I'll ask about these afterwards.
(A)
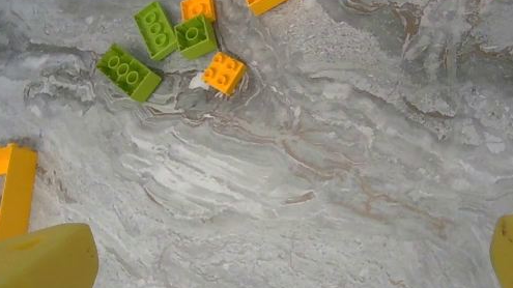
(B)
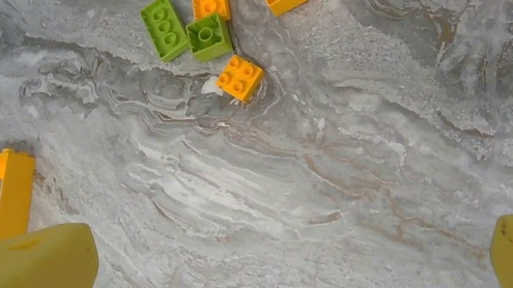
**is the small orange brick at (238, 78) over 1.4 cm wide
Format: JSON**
{"result": true}

